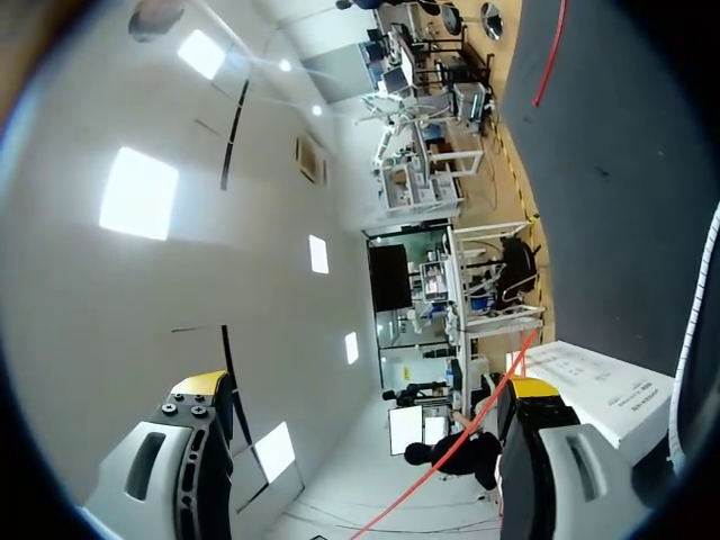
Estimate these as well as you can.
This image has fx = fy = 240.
Which is nearest the camera out of the spot at pixel 323,140 and the spot at pixel 362,242? Use a full sentence.
In the depth comparison of the spot at pixel 323,140 and the spot at pixel 362,242, the closer one is the spot at pixel 323,140.
If you stretched a string from the spot at pixel 323,140 straight to the spot at pixel 294,192, how long would it be? A rough figure will do. Use a full sentence.
The Euclidean distance from the spot at pixel 323,140 to the spot at pixel 294,192 measures 2.0 meters.
How far into the scene is the spot at pixel 506,207, counting from the camera? A rough figure will do. Use a full sentence.
The distance between the lens and the spot at pixel 506,207 is 2.1 meters.
i need the depth for the spot at pixel 352,194
A rough figure will do. Use a full sentence.
Seen from the camera, the spot at pixel 352,194 lies at a depth of 4.9 meters.
